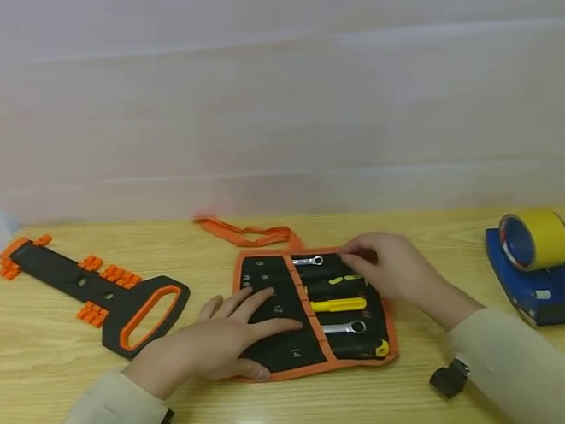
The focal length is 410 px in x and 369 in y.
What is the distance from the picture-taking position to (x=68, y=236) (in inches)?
25.15

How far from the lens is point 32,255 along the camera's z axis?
60.8 centimetres

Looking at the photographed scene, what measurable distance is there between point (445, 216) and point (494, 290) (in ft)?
0.440

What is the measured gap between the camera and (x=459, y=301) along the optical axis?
1.415 ft

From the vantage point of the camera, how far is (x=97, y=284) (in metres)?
0.571

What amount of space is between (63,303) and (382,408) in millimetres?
445

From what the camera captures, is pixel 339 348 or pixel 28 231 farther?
pixel 28 231

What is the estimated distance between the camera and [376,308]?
1.744 ft

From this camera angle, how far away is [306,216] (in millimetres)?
638

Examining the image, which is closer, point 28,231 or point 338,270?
point 338,270

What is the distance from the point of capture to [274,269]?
1.887ft

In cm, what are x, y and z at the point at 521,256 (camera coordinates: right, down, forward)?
(32.3, 6.8, 56.2)

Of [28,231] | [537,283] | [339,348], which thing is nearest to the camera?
[339,348]

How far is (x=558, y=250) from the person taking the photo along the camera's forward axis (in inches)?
19.98

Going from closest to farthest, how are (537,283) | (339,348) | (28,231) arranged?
1. (339,348)
2. (537,283)
3. (28,231)

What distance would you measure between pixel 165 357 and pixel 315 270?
10.07 inches

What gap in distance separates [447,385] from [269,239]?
1.003ft

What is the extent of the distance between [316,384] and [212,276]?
22.0 centimetres

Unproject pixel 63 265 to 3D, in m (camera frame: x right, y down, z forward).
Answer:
(-0.331, 0.089, 0.596)

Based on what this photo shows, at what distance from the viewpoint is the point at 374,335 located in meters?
0.505

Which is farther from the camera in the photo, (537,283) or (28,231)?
(28,231)

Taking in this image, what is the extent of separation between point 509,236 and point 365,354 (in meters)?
0.284

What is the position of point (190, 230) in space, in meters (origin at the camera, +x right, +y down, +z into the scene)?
(-0.145, 0.033, 0.636)
